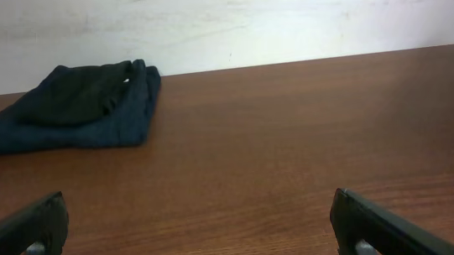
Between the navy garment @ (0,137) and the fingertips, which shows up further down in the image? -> The fingertips are further down in the image.
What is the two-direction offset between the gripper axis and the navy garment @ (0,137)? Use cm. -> It's 29.4 cm left and 14.0 cm down in the gripper's frame.
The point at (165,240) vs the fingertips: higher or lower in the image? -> In the image, the point at (165,240) appears lower than the fingertips.
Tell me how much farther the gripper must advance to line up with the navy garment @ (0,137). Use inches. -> About 10.4 in along the axis.
